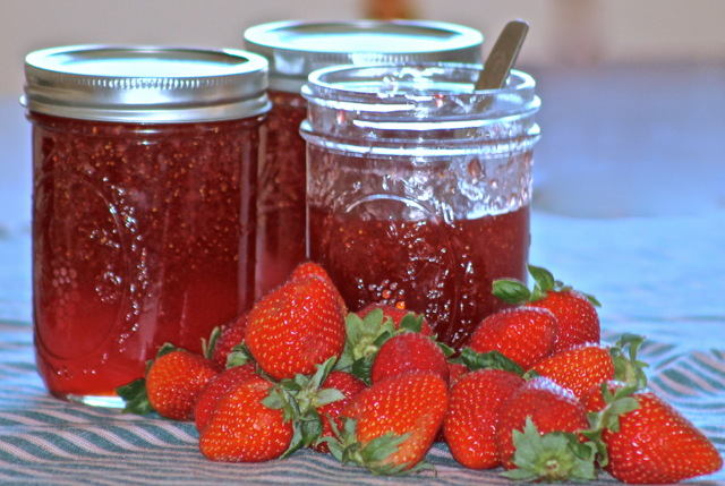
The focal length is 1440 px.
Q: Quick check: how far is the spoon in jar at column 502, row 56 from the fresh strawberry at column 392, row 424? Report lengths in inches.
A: That's roughly 6.4 in.
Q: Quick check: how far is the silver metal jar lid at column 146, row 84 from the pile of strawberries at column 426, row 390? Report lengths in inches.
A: That's roughly 5.9 in.
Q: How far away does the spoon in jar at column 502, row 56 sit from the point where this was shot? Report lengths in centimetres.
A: The spoon in jar at column 502, row 56 sits about 52.9 cm away.
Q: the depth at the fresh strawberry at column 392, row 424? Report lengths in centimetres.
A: Estimated at 43.2 cm.
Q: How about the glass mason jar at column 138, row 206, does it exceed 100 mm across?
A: No
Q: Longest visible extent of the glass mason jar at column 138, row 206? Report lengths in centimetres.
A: About 12.8 cm, I think.
